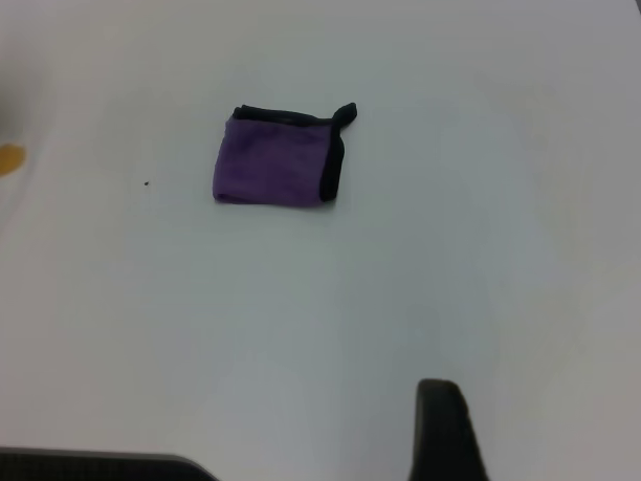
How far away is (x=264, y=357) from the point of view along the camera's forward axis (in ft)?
1.609

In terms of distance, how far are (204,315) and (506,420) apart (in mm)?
242

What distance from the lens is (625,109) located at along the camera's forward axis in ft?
1.995

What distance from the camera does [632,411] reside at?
0.456 meters

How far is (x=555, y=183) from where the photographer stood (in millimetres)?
564

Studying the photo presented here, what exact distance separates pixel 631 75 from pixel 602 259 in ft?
0.724

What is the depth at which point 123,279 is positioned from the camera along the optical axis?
20.89 inches

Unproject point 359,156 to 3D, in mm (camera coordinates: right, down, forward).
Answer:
(36, -77, 588)

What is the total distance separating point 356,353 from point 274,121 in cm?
23.7

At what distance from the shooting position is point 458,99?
621 mm

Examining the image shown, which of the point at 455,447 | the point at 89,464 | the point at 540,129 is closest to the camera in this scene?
the point at 455,447

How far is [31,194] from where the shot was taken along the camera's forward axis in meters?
0.578

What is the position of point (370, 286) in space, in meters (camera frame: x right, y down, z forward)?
(0.041, 0.038, 0.519)

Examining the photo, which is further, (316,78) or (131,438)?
(316,78)

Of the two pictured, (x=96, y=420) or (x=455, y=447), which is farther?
(x=96, y=420)

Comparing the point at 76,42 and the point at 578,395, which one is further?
the point at 76,42

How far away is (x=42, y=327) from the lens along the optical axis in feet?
1.663

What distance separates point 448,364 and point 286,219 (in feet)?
0.612

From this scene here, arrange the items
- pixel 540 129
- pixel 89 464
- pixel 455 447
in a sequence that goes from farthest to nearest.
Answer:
pixel 540 129 → pixel 89 464 → pixel 455 447

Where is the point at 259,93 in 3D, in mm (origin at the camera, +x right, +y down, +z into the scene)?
(-61, -147, 640)

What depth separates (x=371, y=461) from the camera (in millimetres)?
446

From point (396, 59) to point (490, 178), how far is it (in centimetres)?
17.2

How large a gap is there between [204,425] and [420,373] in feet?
0.536
